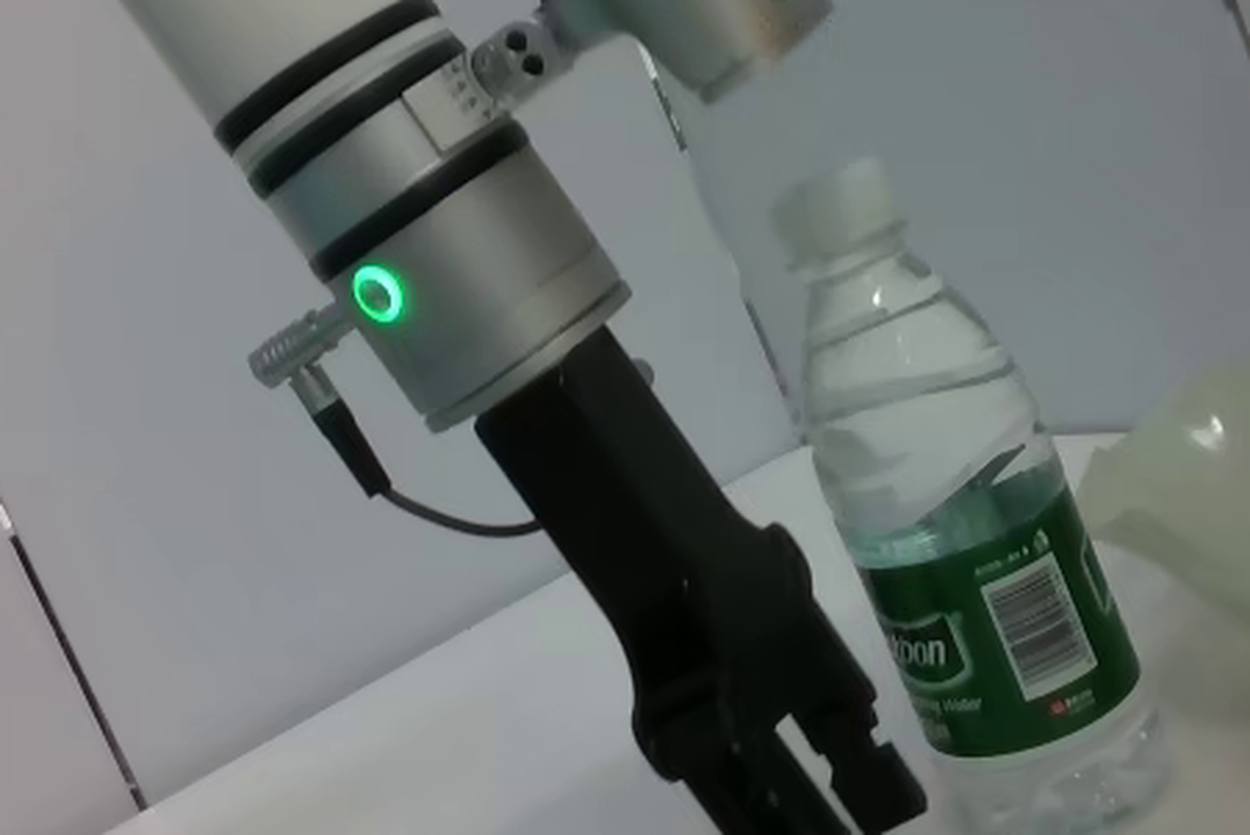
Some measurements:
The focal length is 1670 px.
Question: I'm about to grab the bottle. How wide is it? (in centimetres) Roughly is fine. Number only.
Answer: 6

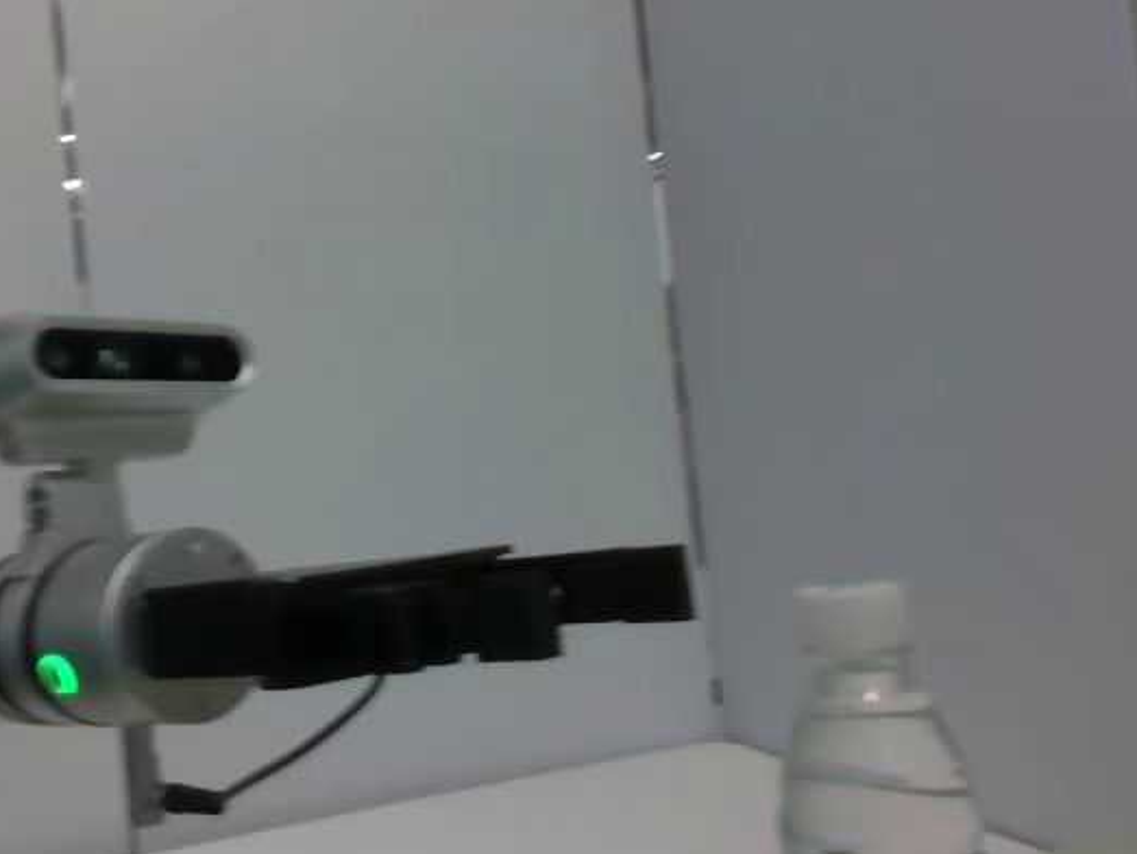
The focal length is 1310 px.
Question: I'm about to grab the cap. How wide is it? (in centimetres) Roughly is fine. Number only.
Answer: 2

